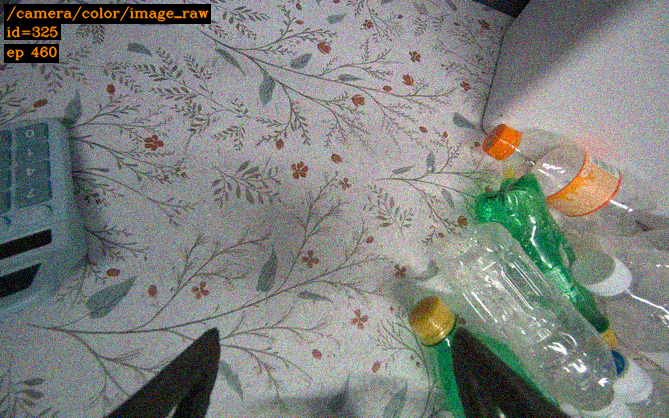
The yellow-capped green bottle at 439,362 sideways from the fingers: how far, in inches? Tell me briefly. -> Roughly 3.0 inches right.
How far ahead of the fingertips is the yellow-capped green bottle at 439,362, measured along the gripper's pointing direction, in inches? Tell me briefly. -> Approximately 1.7 inches.
